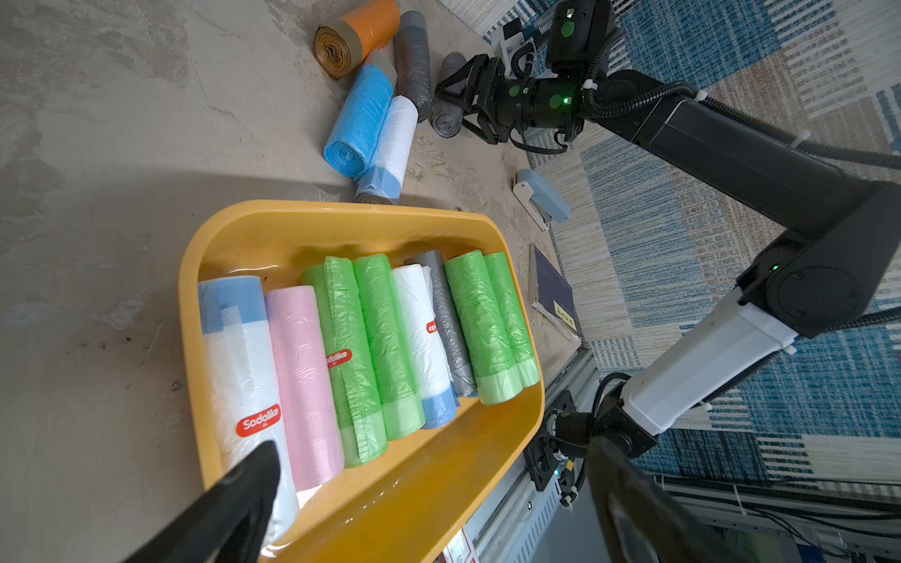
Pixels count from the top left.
1. Robot, how far forward along the tool axis is the green roll at column 401, row 403 from your fingertips?
A: 3.9 cm
B: 5.8 cm
C: 8.7 cm
D: 13.0 cm
D
2. In order to align with the grey plastic roll at column 446, row 311, should the arm translate left or right?
A: right
B: left
A
3. how much further forward from the jaw tips to the grey plastic roll at column 446, row 311
A: 14.4 cm
B: 9.3 cm
C: 22.2 cm
C
4. Gripper needs to go left or right to reach the green roll at column 401, row 403?
A: left
B: right
A
5. Measure the sideways offset of the white roll at column 245, row 399 from the jaws.
A: right 11.2 cm
B: left 11.2 cm
B
6. Distance the end effector must still advance to draw even with the white roll at column 245, row 399?
A: 11.7 cm
B: 7.2 cm
C: 19.1 cm
D: 31.1 cm
B
